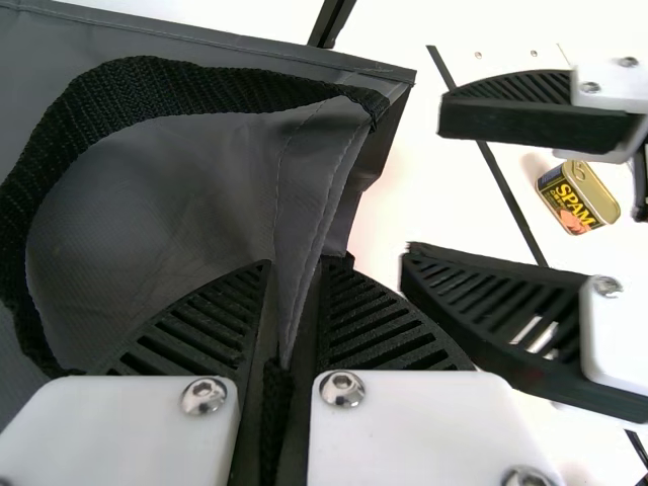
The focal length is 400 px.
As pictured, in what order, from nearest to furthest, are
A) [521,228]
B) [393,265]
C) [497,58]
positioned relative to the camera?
[393,265] < [521,228] < [497,58]

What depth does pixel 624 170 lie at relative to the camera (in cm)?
62.6

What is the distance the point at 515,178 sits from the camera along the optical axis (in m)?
0.521

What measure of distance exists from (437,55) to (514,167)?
7.42 inches

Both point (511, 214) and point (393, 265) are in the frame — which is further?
point (511, 214)

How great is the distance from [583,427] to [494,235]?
0.229 metres

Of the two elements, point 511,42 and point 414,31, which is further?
point 511,42

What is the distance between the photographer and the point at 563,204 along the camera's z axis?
512mm

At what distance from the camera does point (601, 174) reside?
600 mm

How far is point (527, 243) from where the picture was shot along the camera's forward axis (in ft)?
1.598

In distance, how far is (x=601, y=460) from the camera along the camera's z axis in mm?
421

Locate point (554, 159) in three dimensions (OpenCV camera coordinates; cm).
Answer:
(33.3, -11.2, 56.6)

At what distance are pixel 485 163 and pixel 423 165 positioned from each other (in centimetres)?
10.0

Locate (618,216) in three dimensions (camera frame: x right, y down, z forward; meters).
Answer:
(0.377, -0.026, 0.500)

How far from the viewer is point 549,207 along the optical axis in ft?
1.724

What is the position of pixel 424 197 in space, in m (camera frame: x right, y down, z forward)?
(0.114, -0.044, 0.448)

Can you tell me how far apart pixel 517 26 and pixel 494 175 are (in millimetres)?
264

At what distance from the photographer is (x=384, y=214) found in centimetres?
42.0

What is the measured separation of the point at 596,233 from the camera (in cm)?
55.4

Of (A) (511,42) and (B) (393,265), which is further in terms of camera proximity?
(A) (511,42)

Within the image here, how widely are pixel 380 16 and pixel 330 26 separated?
0.073 meters

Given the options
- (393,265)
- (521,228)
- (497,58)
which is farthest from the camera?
(497,58)

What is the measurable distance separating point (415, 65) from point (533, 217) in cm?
25.2
